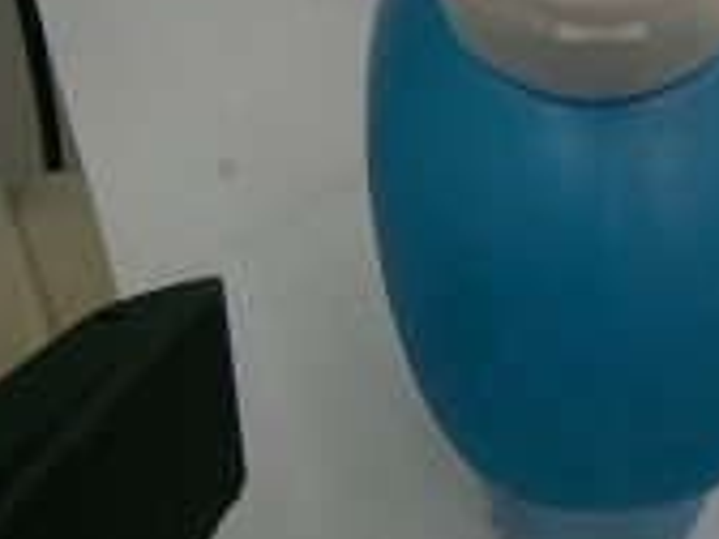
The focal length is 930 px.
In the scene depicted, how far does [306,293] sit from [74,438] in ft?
0.661

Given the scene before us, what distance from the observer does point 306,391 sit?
26.5 cm

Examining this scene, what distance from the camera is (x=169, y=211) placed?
29.5cm

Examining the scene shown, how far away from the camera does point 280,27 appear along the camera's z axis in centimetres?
31.5

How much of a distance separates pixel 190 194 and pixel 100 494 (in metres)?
0.225

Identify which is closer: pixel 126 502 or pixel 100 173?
pixel 126 502

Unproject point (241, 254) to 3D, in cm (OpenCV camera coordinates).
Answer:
(-3.2, -0.4, 28.5)

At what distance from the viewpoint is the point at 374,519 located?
0.812ft

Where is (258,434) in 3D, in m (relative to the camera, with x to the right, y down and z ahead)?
(-0.025, 0.044, 0.263)

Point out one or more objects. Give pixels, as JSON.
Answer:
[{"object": "bottle", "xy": [592, 241]}]

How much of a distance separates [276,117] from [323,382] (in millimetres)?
88

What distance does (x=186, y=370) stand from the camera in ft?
0.295

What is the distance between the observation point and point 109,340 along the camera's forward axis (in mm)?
89

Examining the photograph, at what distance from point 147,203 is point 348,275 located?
6.6cm

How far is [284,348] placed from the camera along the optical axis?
271 mm

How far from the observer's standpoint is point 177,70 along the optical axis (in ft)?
1.034
